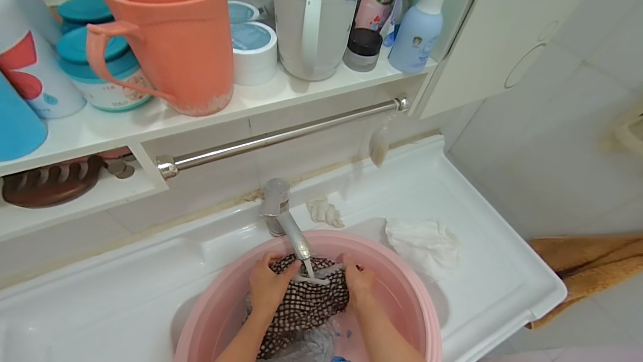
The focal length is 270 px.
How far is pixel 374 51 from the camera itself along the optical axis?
34.2 centimetres

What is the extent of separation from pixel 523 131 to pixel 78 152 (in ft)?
2.847

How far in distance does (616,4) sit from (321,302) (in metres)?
0.759

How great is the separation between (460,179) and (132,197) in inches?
28.39

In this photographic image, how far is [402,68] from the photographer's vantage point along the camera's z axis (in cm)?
36.4

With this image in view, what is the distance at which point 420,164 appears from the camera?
0.740 meters

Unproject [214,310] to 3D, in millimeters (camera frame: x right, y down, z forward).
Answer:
(-199, 242, 510)

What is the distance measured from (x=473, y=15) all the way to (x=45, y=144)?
0.581 m

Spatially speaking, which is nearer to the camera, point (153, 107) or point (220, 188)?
point (153, 107)

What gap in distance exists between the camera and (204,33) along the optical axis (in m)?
0.209

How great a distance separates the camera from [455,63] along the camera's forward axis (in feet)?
1.636

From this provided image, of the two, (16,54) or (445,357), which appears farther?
(445,357)

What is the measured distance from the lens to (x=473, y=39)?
46.6 centimetres

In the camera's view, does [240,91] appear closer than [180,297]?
Yes

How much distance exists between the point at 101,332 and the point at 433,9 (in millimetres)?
734

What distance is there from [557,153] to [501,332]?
0.432 m

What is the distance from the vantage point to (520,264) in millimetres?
612

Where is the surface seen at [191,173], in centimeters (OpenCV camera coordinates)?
(-25.0, -1.4, 52.6)

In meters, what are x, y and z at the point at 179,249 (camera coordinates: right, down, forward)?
(-0.291, 0.140, 0.559)

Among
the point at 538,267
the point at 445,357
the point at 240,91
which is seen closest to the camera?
the point at 240,91

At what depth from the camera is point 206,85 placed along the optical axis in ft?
0.800

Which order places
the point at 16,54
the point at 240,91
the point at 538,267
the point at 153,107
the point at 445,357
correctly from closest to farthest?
the point at 16,54
the point at 153,107
the point at 240,91
the point at 445,357
the point at 538,267

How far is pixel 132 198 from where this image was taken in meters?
0.324
